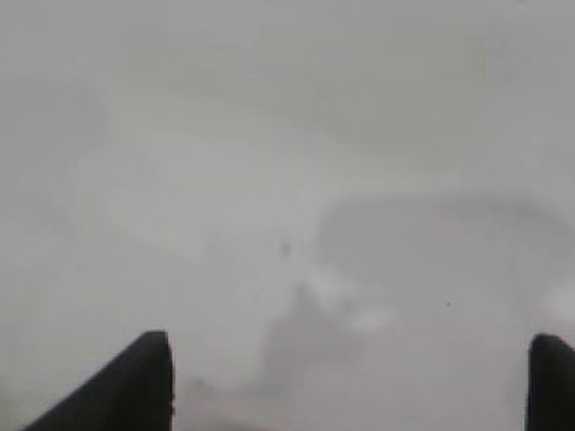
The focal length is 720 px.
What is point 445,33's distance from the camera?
0.770 ft

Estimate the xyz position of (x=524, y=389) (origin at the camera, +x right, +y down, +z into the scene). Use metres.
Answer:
(0.071, 0.052, 0.214)

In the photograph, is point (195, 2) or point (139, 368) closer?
point (139, 368)

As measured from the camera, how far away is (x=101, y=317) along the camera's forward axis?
24.7 cm

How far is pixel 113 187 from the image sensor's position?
0.829ft

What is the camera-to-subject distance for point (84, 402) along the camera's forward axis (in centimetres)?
9.8

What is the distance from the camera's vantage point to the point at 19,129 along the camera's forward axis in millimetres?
263

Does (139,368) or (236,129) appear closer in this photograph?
(139,368)

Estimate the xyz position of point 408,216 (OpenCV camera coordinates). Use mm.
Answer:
(39, 0, 229)

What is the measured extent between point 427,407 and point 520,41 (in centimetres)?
12.0

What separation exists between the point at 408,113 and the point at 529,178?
4.4cm

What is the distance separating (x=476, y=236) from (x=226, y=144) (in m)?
0.088

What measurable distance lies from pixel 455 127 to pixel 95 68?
0.127 metres

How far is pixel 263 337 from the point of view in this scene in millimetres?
234

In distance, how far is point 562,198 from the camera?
21.9cm

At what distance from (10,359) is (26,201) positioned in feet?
0.174

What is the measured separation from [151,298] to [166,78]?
75mm

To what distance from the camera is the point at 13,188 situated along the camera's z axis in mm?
261

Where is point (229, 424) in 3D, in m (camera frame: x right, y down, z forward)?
(-0.018, 0.065, 0.232)

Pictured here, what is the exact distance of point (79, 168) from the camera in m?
0.256
